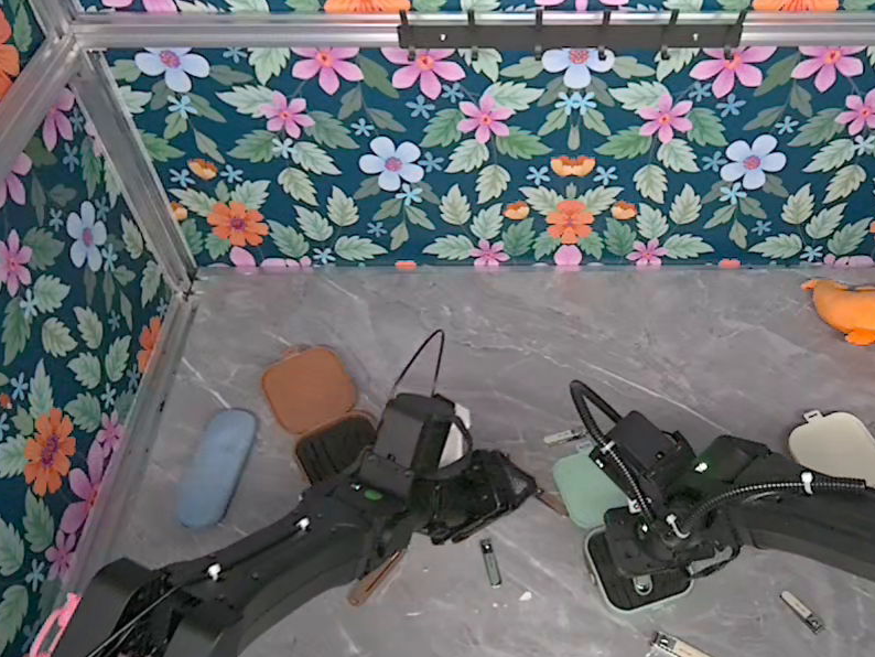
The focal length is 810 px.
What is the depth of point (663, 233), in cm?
121.7
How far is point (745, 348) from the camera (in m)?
1.143
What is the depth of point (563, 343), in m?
1.142
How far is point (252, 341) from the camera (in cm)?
115.1
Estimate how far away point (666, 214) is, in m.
1.191
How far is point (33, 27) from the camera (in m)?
0.913
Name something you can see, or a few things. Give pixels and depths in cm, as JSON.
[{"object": "cream large nail clipper", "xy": [668, 645], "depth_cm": 86.7}, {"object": "small silver nail clipper", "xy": [803, 611], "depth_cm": 89.2}, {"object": "black hook rail", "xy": [538, 35], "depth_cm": 94.0}]
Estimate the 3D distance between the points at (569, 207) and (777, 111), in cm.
31.0
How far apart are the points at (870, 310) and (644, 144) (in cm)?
38.1
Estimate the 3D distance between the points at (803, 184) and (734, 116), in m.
0.162
